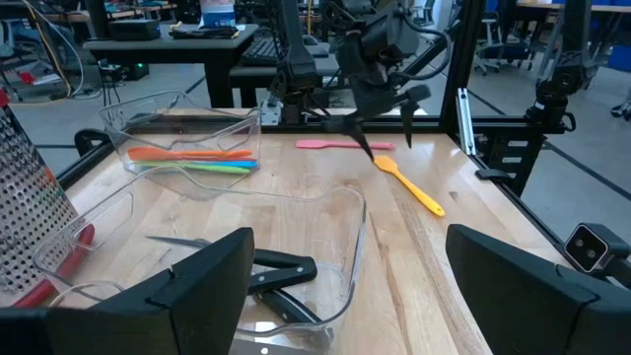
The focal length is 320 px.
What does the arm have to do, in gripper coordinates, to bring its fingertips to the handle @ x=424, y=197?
15.1cm right, 13.5cm down, 35.6cm forward
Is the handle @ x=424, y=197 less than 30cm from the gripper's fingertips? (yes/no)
No
